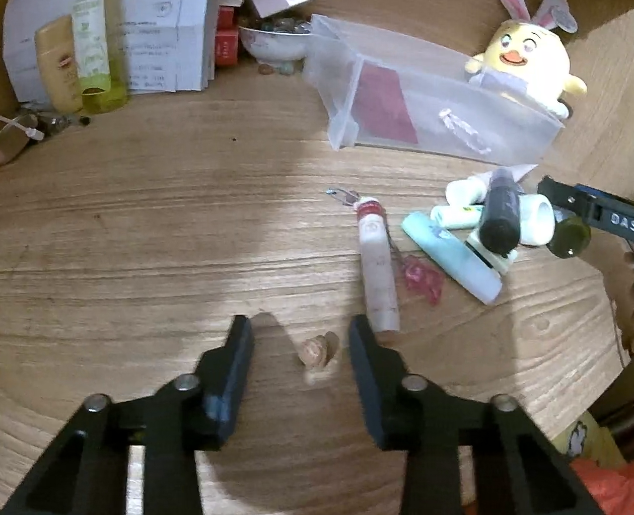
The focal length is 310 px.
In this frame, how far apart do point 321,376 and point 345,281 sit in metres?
0.052

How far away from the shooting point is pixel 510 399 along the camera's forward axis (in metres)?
0.069

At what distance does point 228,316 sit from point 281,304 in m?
0.025

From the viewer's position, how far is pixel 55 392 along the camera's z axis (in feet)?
0.298

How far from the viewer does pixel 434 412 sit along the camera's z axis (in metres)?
0.067

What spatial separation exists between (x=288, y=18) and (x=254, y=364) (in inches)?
14.43

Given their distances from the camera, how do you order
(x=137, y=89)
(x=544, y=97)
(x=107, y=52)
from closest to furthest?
(x=107, y=52) < (x=137, y=89) < (x=544, y=97)

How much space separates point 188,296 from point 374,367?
93mm

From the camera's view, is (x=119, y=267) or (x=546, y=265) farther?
(x=546, y=265)

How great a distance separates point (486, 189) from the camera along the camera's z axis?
214 millimetres

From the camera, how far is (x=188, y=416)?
67 mm

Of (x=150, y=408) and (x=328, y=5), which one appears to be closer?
(x=150, y=408)

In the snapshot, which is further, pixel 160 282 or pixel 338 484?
pixel 160 282

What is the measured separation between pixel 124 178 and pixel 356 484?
0.713ft

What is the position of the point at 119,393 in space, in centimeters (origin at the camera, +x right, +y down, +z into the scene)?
(-8.2, 5.9, 10.1)

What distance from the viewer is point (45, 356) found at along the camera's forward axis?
98 mm

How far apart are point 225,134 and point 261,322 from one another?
15.8 cm

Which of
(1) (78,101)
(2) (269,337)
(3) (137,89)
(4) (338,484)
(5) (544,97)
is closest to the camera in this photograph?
(4) (338,484)

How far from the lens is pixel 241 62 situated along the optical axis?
0.326 meters

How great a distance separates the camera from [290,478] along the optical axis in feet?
0.318

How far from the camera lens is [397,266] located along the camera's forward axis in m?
0.170

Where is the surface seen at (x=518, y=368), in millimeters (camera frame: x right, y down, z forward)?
(116, 64, 141)

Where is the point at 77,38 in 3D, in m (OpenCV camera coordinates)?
(-0.205, -0.189, 0.153)
